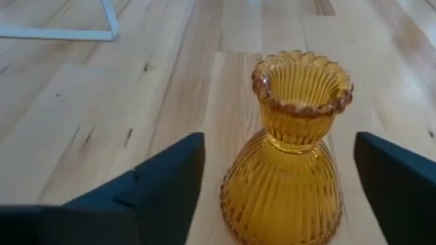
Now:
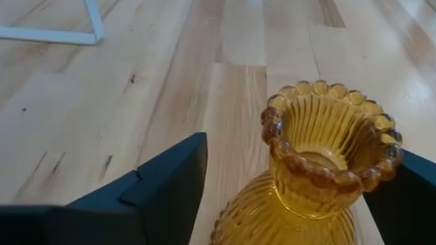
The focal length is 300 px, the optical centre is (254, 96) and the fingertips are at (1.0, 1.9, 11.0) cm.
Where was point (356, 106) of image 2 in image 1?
[323, 67]
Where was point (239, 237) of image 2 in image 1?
[238, 187]
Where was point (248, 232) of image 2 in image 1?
[244, 180]
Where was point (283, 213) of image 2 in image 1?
[274, 154]
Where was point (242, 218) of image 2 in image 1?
[241, 173]
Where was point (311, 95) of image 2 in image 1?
[289, 61]
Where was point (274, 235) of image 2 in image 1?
[266, 174]
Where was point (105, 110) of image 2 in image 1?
[124, 94]
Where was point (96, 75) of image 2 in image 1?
[114, 65]
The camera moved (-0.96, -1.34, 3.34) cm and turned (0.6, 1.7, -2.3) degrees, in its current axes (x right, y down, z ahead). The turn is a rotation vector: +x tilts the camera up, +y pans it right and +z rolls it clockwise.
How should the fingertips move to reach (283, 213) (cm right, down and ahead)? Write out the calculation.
In image 1: (274, 154)
Lens distortion: small
With the camera's turn undone = (274, 154) rotated by (-0.6, -1.7, 2.3) degrees = (263, 158)
Shift in y = 158 - 213 = -55 px
Pixels from centre = 158 - 96 = 62 px
Depth = (focal length * move down - pixels from centre * move ahead) / shift = (300 * (-1.34) - 62 * 3.34) / (-55) = (-402 - 207.08) / (-55) = -609.08 / (-55) = 11.1 cm
Right of the camera = (x - centre x) * depth / focal length = (283 - 254) * 11.1 / 300 = 1.1 cm
Down from the camera = (y - centre y) * depth / focal length = (213 - 96) * 11.1 / 300 = 4.3 cm
Offset = (right, down, depth) - fingertips = (1.1, 4.3, 11.1) - (1.0, 1.9, 11.0) = (0.1, 2.4, 0.1) cm
Is that point where the fingertips would close? no
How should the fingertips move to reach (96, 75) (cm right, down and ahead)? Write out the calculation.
In image 1: (114, 65)
Lens distortion: small
With the camera's turn undone = (114, 65) rotated by (-0.6, -1.7, 2.3) degrees = (104, 62)
Shift in y = 62 - 75 = -13 px
Pixels from centre = 62 - 96 = -34 px
Depth = (focal length * move down - pixels from centre * move ahead) / shift = (300 * (-1.34) - (-34) * 3.34) / (-13) = (-402 - (-113.56)) / (-13) = -288.44 / (-13) = 22.2 cm
Right of the camera = (x - centre x) * depth / focal length = (96 - 254) * 22.2 / 300 = -11.7 cm
Down from the camera = (y - centre y) * depth / focal length = (75 - 96) * 22.2 / 300 = -1.6 cm
Offset = (right, down, depth) - fingertips = (-11.7, -1.6, 22.2) - (1.0, 1.9, 11.0) = (-12.7, -3.5, 11.2) cm
Is that point where the fingertips would close? no
